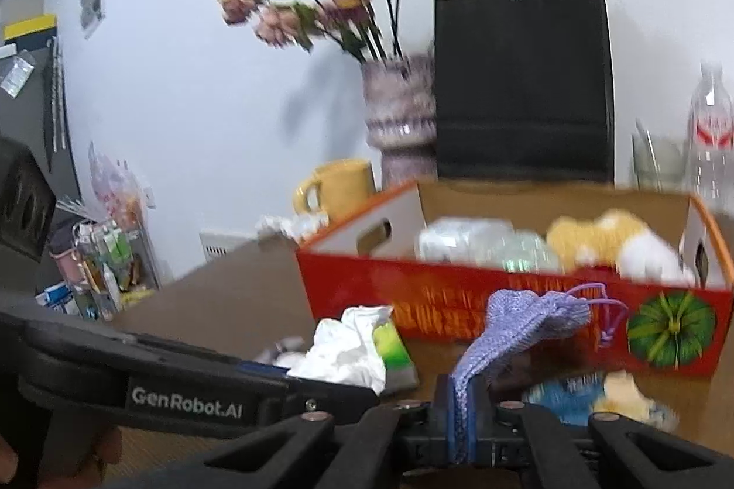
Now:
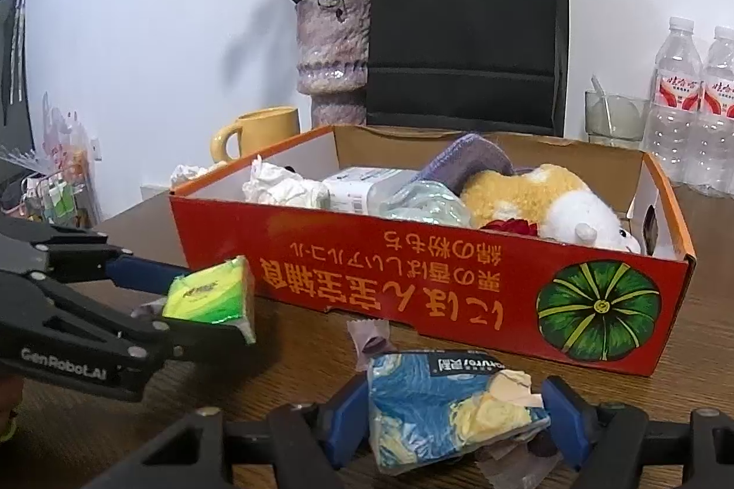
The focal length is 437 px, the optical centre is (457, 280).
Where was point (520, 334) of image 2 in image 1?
[612, 353]
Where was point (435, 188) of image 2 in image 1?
[528, 238]
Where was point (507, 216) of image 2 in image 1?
[588, 257]
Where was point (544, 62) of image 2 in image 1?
[595, 114]
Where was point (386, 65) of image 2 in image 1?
[451, 121]
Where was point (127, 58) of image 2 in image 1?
[180, 110]
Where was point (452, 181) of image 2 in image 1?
[538, 231]
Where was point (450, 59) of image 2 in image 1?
[512, 115]
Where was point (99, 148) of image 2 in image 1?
[152, 196]
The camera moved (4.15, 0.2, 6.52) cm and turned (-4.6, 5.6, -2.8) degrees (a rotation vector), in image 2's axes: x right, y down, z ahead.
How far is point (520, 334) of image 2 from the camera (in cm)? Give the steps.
Match in image 1: (612, 353)
Lens distortion: too large to triangulate
Depth ≈ 22.2 cm
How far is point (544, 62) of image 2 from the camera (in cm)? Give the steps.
Match in image 1: (595, 114)
Lens distortion: too large to triangulate
Depth ≈ 44.8 cm
